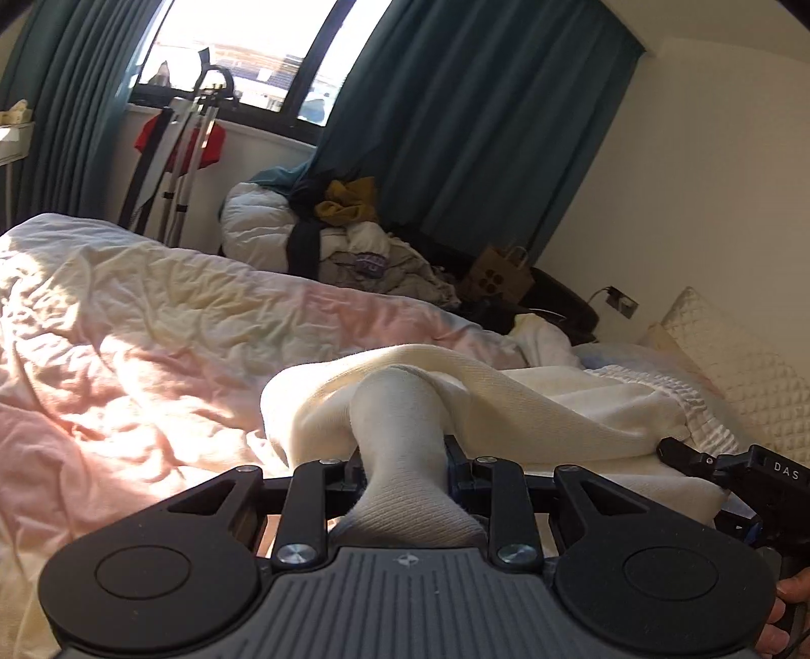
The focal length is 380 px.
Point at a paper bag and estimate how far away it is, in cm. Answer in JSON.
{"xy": [501, 273], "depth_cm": 174.8}
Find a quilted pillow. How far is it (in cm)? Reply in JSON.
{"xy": [707, 337], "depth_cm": 112.9}
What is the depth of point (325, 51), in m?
1.318
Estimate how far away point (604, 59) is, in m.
1.436
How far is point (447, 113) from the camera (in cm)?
150.4
